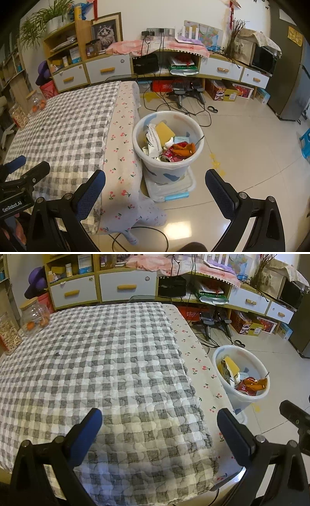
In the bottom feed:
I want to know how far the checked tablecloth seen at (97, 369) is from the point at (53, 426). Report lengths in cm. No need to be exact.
The estimated distance from the point at (53, 426) to the checked tablecloth seen at (97, 369) is 15 cm.
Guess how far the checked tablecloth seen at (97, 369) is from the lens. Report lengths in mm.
The checked tablecloth seen at (97, 369) has a depth from the camera of 280 mm.
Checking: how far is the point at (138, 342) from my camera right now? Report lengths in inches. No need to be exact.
From where the picture was taken, the point at (138, 342) is about 13 in away.
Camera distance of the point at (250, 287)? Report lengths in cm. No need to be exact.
The z-distance from the camera to the point at (250, 287) is 74 cm.
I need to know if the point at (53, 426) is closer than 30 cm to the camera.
yes
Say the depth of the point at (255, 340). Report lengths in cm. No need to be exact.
In this image, the depth of the point at (255, 340) is roughly 95 cm.
